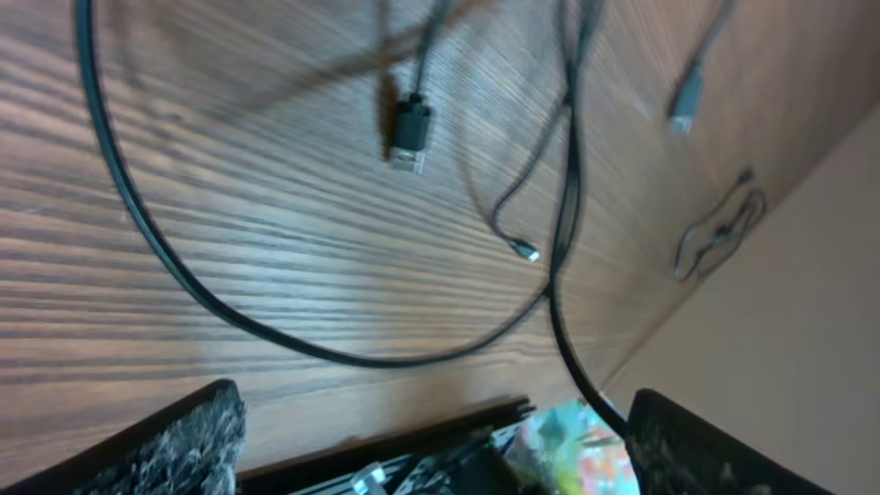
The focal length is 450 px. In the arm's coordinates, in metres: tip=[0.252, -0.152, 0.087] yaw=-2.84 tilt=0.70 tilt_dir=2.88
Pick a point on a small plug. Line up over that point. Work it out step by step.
Small plug: pixel (414, 112)
Where the gripper would land: (265, 166)
Gap right in the image: about 0.055 m
Gap up in the image: about 0.008 m
Image right, in the arm's axes = (cos(yaw), sin(yaw)) = (cos(-2.84), sin(-2.84)) = (-0.955, -0.297)
Image up, in the arm's axes = (-sin(yaw), cos(yaw)) = (0.297, -0.955)
Move = gap right * image right + gap up * image up = 0.055 * (-0.955, -0.297) + 0.008 * (0.297, -0.955) = (-0.050, -0.024) m
Goal = tip + move = (0.252, -0.152) + (-0.050, -0.024) = (0.202, -0.176) m
Length of the move = sqrt((-0.050)^2 + (-0.024)^2) = 0.055 m
Lined up before the move (within 0.02 m)? 0.055 >= 0.02, so no
